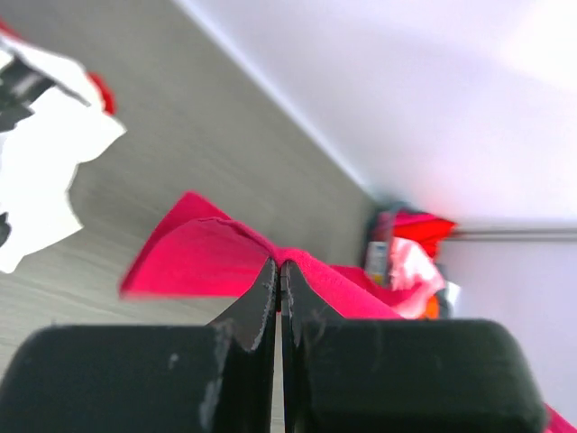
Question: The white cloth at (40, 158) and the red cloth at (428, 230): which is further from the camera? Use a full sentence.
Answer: Comparing the white cloth at (40, 158) with the red cloth at (428, 230), the object at greater depth is the red cloth.

